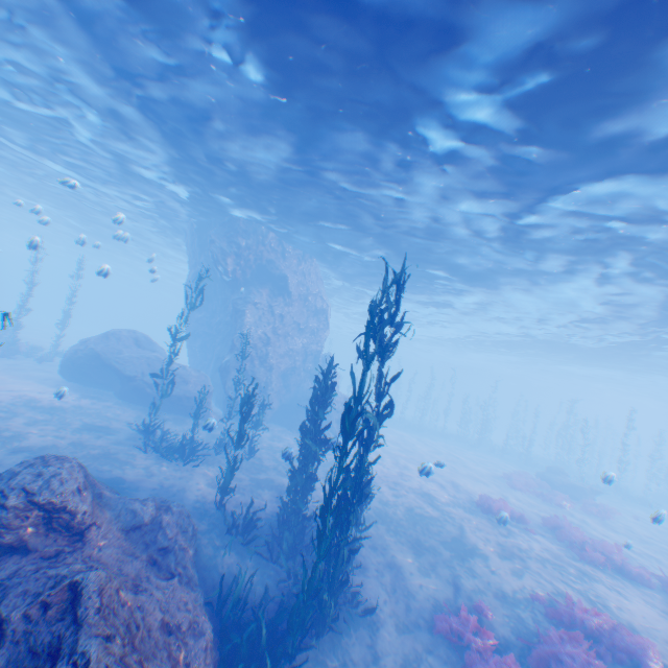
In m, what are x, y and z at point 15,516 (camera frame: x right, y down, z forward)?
(-5.21, 2.98, 5.46)

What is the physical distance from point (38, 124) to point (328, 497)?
22.0 metres

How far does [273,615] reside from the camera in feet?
24.7

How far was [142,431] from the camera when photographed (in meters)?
14.4

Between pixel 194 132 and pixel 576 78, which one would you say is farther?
pixel 194 132

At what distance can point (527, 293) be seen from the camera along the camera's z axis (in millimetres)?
21938

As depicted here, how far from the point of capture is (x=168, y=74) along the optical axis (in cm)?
1088

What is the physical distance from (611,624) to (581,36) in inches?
556

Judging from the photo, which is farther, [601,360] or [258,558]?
[601,360]

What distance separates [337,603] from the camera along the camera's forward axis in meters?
8.52

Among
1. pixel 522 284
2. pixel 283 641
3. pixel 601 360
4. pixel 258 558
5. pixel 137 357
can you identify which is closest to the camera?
pixel 283 641

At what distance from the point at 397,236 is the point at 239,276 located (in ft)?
34.5

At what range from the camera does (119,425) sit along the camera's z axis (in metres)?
14.9

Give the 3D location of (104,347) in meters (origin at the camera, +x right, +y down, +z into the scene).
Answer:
(-13.19, 0.75, 19.23)

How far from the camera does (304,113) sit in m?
11.0

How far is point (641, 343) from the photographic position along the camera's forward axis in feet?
86.2

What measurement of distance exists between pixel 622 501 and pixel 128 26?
42779mm

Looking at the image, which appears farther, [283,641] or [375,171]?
[375,171]

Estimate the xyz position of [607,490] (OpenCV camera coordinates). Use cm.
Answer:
(2510, 1429, 3059)

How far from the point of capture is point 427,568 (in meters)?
10.7

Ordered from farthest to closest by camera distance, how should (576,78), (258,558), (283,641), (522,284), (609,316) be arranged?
(609,316) → (522,284) → (258,558) → (576,78) → (283,641)

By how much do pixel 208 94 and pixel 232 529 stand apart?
14.0 metres

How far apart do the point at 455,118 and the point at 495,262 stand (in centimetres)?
1060
